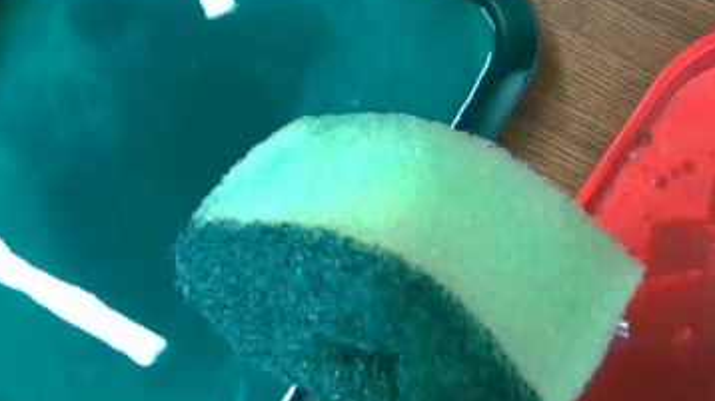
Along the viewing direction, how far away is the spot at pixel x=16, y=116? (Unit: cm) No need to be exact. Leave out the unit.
25

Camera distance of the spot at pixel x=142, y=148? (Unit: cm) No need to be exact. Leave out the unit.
25

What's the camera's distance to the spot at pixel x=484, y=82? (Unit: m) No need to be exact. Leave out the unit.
0.23

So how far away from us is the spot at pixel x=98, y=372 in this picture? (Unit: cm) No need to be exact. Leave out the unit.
27

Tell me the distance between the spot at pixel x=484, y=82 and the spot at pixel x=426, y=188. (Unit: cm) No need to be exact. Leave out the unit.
17

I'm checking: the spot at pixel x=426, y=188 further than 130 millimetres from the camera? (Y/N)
N

